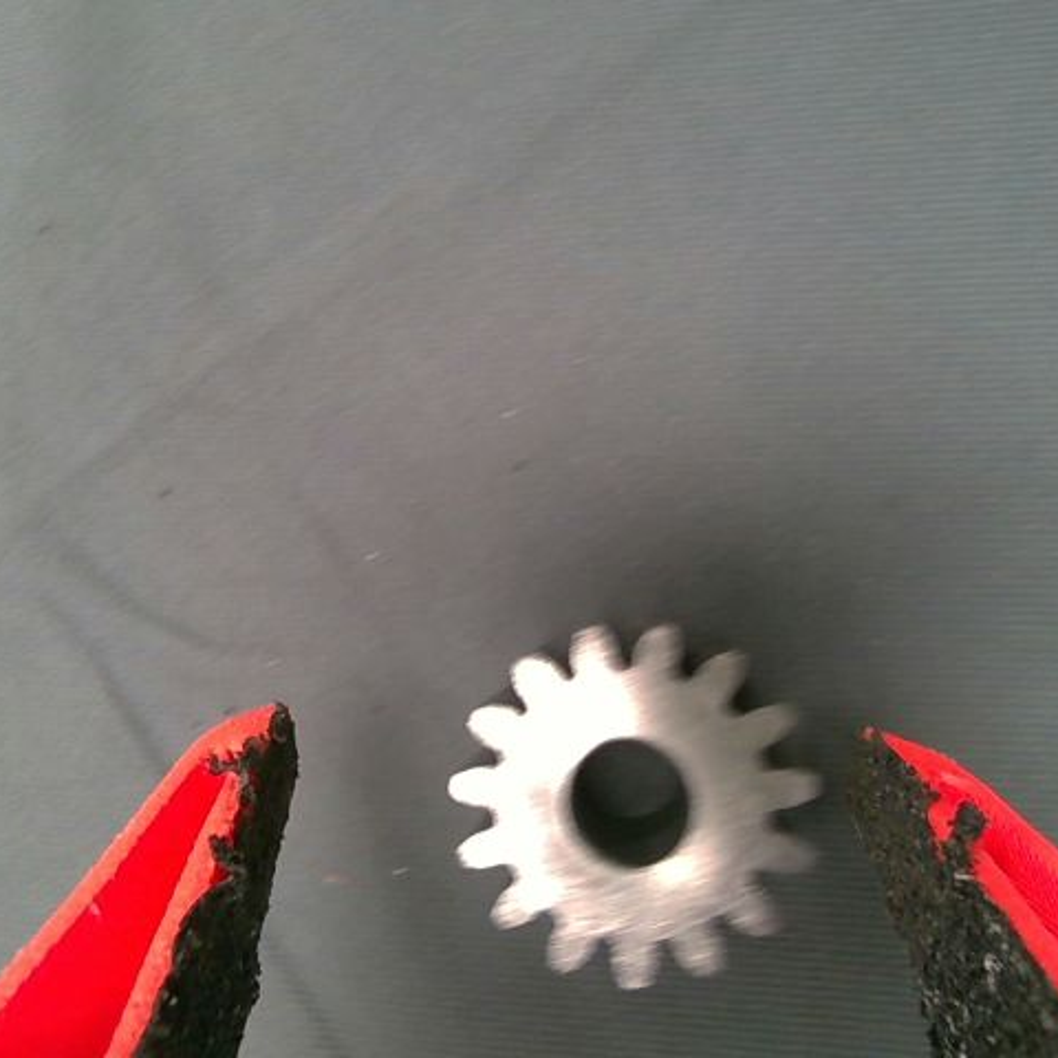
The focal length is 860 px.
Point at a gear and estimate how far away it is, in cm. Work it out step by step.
Pixel: (616, 898)
Edge pixels: (571, 672), (714, 970)
Size in the image = √((714 - 571)² + (970 - 672)²) = 331 px
Physical size ≈ 3.6 cm
Depth = focal length × physical size / size in the image = 860 × 3.6 / 331 = 9.4 cm
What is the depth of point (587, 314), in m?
0.128
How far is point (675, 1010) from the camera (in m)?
0.119
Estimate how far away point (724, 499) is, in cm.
12.3
